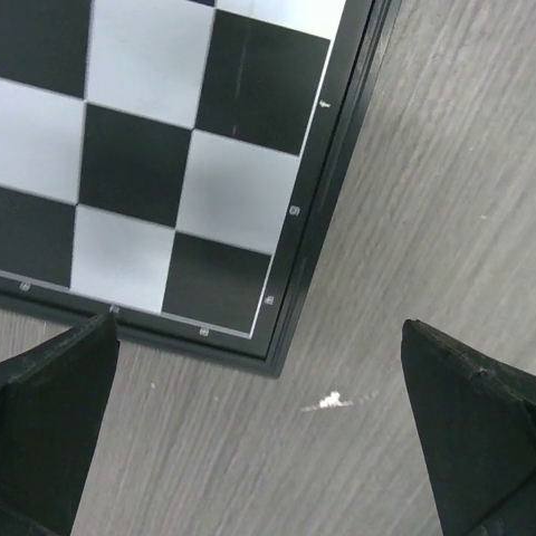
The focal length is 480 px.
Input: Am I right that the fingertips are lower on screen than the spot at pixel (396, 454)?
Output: No.
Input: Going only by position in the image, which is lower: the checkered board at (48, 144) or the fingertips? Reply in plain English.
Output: In the image, the fingertips appear lower than the checkered board at (48, 144).
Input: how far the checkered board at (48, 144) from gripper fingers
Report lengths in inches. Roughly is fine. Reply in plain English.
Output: The checkered board at (48, 144) lies roughly 4 inches from the fingertips.
